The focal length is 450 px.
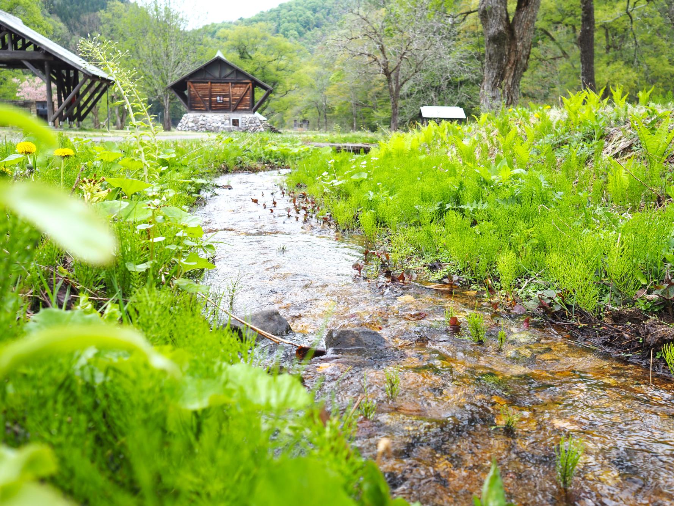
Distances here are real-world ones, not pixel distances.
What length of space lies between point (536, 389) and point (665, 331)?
2.54ft

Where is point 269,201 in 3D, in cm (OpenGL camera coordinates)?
(-106, 81, -704)

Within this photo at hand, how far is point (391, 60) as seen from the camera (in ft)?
101

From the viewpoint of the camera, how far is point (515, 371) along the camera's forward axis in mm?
2098

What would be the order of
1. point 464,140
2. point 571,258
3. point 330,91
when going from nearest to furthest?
point 571,258, point 464,140, point 330,91

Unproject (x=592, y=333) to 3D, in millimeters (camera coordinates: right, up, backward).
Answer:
(1411, -445, -2488)

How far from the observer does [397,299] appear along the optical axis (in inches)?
121

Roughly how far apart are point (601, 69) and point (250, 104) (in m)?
26.0

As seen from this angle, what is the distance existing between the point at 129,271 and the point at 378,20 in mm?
32247

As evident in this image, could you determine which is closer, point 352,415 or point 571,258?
point 352,415

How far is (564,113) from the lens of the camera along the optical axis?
6.91m

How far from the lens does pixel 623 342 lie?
231cm

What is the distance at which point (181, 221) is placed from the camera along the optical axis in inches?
96.3

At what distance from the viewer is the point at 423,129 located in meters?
9.45

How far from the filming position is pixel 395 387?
184 centimetres

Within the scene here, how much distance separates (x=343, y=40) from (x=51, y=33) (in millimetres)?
30689

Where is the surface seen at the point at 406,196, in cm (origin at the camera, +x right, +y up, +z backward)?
(75, 61, -489)

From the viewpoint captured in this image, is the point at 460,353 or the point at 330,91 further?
the point at 330,91

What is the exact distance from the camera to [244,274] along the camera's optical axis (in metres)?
3.39

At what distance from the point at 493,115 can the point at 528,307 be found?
20.5ft

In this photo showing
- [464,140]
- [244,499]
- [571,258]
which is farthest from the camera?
[464,140]

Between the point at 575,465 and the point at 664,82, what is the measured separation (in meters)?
35.7
